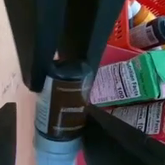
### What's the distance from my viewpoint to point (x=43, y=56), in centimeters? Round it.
8cm

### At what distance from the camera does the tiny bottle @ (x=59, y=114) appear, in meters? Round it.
0.09m

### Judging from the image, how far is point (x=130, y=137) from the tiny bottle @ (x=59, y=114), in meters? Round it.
0.02m

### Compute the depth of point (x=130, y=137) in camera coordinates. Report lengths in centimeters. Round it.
8cm

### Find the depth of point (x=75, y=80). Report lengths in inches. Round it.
3in

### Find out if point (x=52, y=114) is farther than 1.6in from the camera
yes

